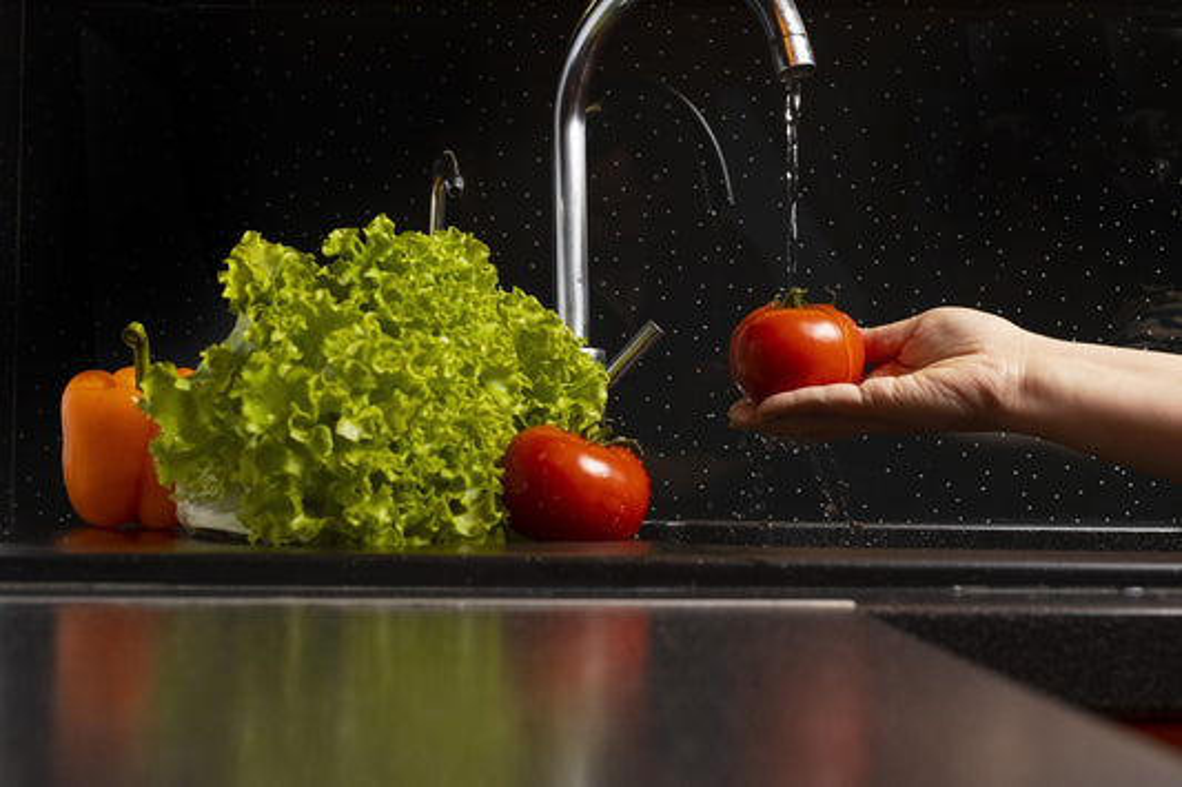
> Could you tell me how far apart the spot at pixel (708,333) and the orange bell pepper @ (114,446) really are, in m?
0.44 m
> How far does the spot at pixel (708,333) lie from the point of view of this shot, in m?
1.38 m
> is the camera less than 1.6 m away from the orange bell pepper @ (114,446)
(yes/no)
Yes
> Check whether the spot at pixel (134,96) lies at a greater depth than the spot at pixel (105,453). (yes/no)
Yes
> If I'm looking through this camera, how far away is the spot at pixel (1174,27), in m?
1.40 m
